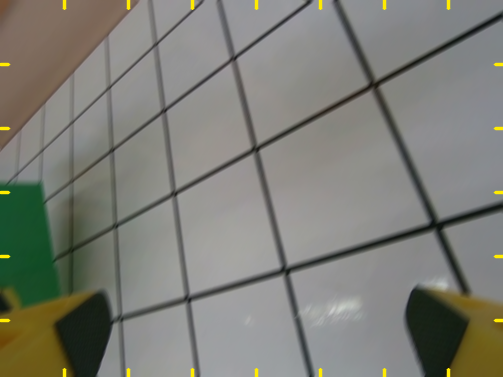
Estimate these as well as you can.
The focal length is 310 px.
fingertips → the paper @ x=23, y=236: 32 cm
